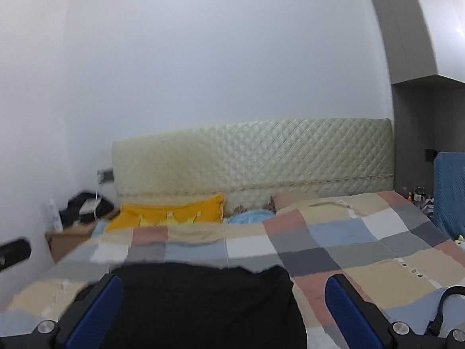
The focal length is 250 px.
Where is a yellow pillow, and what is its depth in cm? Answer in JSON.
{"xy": [209, 209], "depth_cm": 125.0}
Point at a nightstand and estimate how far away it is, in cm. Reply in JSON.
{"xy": [63, 242], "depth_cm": 127.6}
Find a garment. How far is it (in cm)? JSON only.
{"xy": [198, 322], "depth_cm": 41.5}
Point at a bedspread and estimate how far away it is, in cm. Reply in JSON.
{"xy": [399, 262], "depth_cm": 68.3}
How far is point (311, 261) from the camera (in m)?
0.809
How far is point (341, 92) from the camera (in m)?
1.240
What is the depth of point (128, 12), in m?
1.199
